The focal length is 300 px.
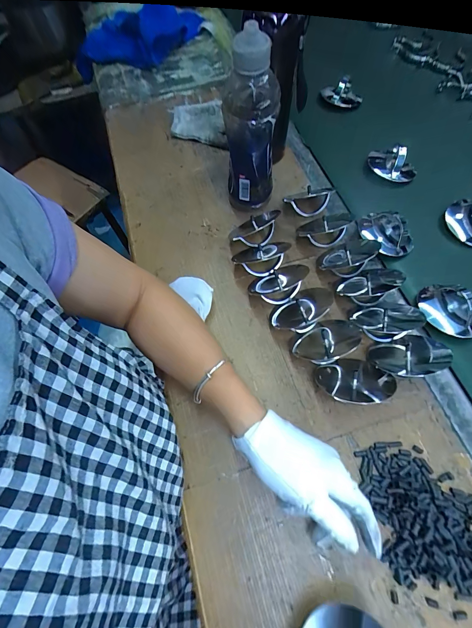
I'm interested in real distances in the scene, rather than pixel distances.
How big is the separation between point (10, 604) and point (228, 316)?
0.32m

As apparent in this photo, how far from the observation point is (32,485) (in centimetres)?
16.1

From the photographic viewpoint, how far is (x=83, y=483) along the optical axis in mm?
206

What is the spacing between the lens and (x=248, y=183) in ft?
1.44

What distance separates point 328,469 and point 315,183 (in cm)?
43.1

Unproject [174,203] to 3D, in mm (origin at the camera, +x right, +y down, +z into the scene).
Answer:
(-107, -192, 525)

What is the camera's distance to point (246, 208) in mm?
487

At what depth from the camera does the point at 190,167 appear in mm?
554

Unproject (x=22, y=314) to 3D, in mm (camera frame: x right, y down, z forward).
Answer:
(-137, 0, 195)

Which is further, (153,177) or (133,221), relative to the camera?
(153,177)

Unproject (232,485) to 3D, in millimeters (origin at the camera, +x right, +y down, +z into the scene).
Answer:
(-3, 186, 328)

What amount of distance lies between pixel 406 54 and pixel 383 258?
61.5cm

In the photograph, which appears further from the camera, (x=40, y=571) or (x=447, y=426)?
(x=447, y=426)

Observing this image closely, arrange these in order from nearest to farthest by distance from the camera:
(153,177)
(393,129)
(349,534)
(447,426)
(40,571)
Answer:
(40,571), (349,534), (447,426), (153,177), (393,129)

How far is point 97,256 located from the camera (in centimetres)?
31.6

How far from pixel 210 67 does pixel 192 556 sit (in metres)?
0.95

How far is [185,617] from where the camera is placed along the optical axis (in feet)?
1.09

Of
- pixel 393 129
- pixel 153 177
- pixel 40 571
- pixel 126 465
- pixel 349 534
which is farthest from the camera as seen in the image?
pixel 393 129

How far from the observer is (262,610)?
0.28m

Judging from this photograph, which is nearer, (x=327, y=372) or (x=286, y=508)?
(x=286, y=508)

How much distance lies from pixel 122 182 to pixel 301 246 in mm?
340

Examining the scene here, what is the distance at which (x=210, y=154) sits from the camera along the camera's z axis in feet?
1.88

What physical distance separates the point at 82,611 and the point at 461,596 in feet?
1.07
